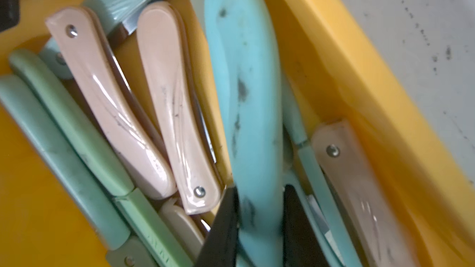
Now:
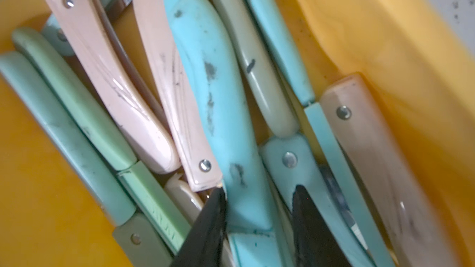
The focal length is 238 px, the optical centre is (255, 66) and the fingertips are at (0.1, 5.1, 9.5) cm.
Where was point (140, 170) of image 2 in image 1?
[137, 197]
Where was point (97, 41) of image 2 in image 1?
[100, 70]
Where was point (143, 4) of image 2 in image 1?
[147, 36]
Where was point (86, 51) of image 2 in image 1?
[87, 80]
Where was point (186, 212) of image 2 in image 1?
[179, 236]
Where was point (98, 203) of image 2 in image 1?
[93, 228]
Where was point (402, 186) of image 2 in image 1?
[381, 218]
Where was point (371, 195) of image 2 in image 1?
[354, 224]
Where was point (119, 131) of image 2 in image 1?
[117, 158]
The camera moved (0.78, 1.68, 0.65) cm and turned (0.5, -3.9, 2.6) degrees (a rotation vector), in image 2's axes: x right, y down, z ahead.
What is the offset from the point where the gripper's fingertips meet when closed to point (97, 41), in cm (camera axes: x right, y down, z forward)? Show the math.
In image 1: (100, 70)
Lens distortion: small
Corrected for the turn = (100, 70) rotated by (-0.5, 3.9, -2.6) degrees = (122, 78)
Shift in y = 78 - 41 = 37 px
Pixels from centre = 78 - 66 = 12 px
Depth = (focal length * move down - pixels from centre * move ahead) / shift = (238 * 1.68 - 12 * 0.65) / 37 = (399.84 - 7.8) / 37 = 392.04 / 37 = 10.6 cm
Right of the camera = (x - centre x) * depth / focal length = (97 - 255) * 10.6 / 238 = -7.0 cm
Down from the camera = (y - centre y) * depth / focal length = (41 - 66) * 10.6 / 238 = -1.1 cm
Offset = (right, down, depth) - fingertips = (-7.0, -1.1, 10.6) - (0.1, 5.1, 9.5) = (-7.1, -6.2, 1.1) cm
Between the fingers? no
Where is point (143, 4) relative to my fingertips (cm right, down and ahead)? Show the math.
In image 1: (147, 36)
Lens distortion: small
Corrected for the turn = (147, 36) rotated by (-0.5, 3.9, -2.6) degrees = (165, 43)
Shift in y = 43 - 4 = 39 px
Pixels from centre = 43 - 66 = -23 px
Depth = (focal length * move down - pixels from centre * move ahead) / shift = (238 * 1.68 - (-23) * 0.65) / 39 = (399.84 - (-14.95)) / 39 = 414.79 / 39 = 10.6 cm
Right of the camera ~ -5.0 cm
Down from the camera ~ -2.6 cm
Offset = (right, down, depth) - fingertips = (-5.0, -2.6, 10.6) - (0.1, 5.1, 9.5) = (-5.1, -7.7, 1.1) cm
Between the fingers? no
